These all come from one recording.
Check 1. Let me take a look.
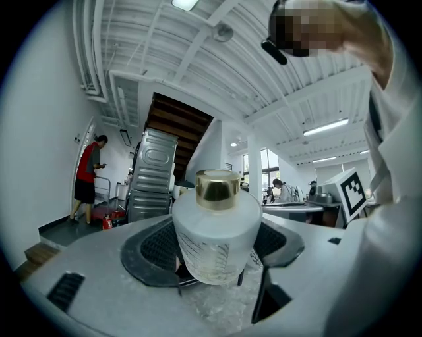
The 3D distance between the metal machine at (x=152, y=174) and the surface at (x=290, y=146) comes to 3.83 m.
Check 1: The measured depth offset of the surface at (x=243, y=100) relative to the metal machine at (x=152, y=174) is 0.49 m.
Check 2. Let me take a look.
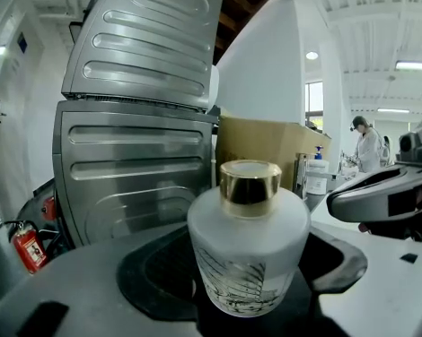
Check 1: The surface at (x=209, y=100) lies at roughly 1.50 m from the camera.
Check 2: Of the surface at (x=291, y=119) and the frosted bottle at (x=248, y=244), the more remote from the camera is the surface at (x=291, y=119).
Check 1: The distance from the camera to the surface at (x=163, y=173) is 1.21 m.
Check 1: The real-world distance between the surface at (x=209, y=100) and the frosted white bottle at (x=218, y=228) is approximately 1.86 m.
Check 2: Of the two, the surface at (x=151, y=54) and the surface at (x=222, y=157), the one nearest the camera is the surface at (x=151, y=54).
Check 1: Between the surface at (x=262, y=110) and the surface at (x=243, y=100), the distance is 0.46 m.
